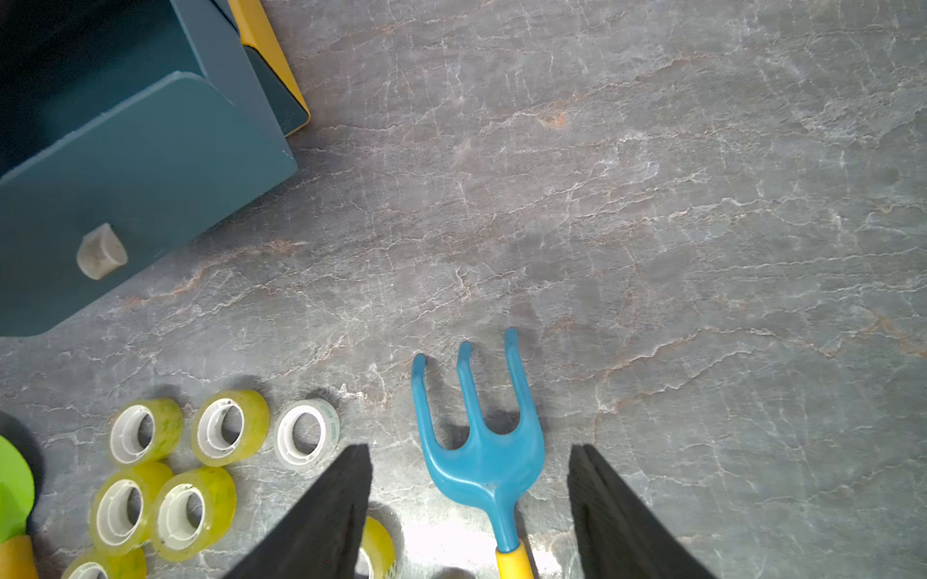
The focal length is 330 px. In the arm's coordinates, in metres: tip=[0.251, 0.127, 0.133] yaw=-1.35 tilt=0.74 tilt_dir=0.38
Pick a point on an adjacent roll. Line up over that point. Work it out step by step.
Adjacent roll: at (117, 533)
Spot straight below the gripper: (494, 417)
Gap right in the picture ~ -0.253 m
Gap up in the picture ~ -0.072 m
Picture right, in the arm's axes = (cos(yaw), sin(yaw)) = (cos(-1.35), sin(-1.35)) = (0.219, -0.976)
Picture up, in the arm's axes = (-sin(yaw), cos(yaw)) = (0.976, 0.219)
Move = gap right * picture right + gap up * picture up = -0.253 * (0.219, -0.976) + (-0.072) * (0.976, 0.219) = (-0.126, 0.231) m
New position = tip + move = (0.251, 0.127) + (-0.126, 0.231) = (0.125, 0.358) m
Distance to move = sqrt((-0.126)**2 + 0.231**2) = 0.263 m
Lined up already (within 0.02 m)? 0.263 >= 0.02, so no
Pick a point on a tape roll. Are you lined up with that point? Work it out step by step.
Tape roll: at (214, 451)
Spot straight below the gripper: (494, 417)
Gap right in the picture ~ -0.190 m
Gap up in the picture ~ -0.023 m
Picture right, in the arm's axes = (cos(yaw), sin(yaw)) = (cos(-1.35), sin(-1.35)) = (0.219, -0.976)
Picture up, in the arm's axes = (-sin(yaw), cos(yaw)) = (0.976, 0.219)
Move = gap right * picture right + gap up * picture up = -0.190 * (0.219, -0.976) + (-0.023) * (0.976, 0.219) = (-0.064, 0.180) m
New position = tip + move = (0.251, 0.127) + (-0.064, 0.180) = (0.187, 0.307) m
Distance to move = sqrt((-0.064)**2 + 0.180**2) = 0.191 m
Lined up (within 0.02 m)? 0.191 >= 0.02, so no
